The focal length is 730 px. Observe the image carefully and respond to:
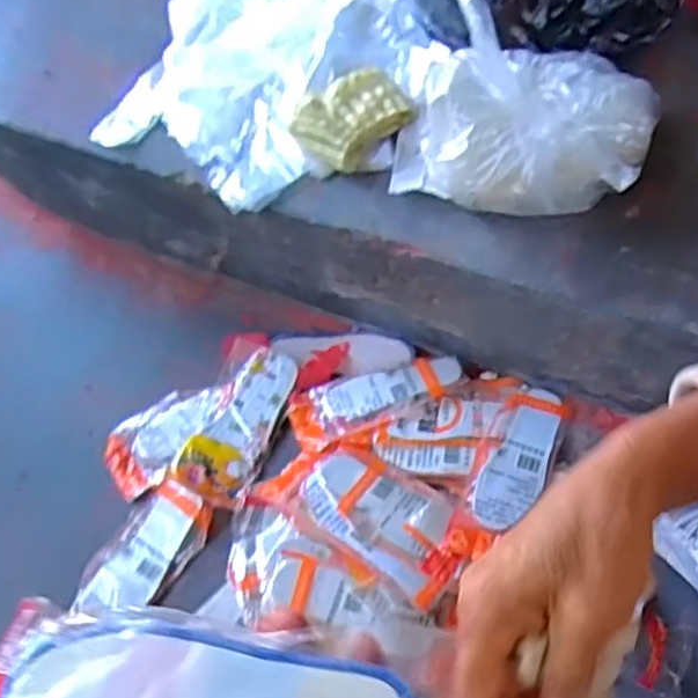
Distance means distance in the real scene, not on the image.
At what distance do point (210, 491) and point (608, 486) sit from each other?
638mm

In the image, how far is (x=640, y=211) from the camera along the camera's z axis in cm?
71.2

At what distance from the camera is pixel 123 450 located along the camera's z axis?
2.966 feet

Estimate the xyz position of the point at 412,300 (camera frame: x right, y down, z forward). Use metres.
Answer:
(0.077, -0.046, 0.814)

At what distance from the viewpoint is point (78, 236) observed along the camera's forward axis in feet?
3.504

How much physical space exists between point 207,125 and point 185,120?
0.077ft

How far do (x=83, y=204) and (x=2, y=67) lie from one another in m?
0.146

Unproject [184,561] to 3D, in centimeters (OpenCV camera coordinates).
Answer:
(-16.8, 23.5, 81.4)

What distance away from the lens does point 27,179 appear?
40.91 inches

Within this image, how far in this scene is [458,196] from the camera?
2.375ft

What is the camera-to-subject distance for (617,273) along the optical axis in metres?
0.683

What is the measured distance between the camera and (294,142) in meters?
0.808

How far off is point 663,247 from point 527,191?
0.152 metres

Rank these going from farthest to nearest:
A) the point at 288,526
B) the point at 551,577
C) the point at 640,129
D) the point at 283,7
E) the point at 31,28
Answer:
the point at 31,28
the point at 283,7
the point at 288,526
the point at 640,129
the point at 551,577

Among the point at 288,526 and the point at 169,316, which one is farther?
the point at 169,316

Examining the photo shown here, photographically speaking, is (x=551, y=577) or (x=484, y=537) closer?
(x=551, y=577)

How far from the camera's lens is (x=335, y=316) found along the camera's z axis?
3.030 feet

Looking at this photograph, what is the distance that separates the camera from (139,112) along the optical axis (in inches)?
35.08

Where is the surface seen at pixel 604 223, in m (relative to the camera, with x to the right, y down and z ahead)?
(0.256, -0.120, 0.712)

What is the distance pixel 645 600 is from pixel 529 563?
523mm

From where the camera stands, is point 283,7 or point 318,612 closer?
point 318,612

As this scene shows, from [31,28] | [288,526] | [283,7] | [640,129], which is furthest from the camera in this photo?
[31,28]

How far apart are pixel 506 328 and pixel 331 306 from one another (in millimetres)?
231
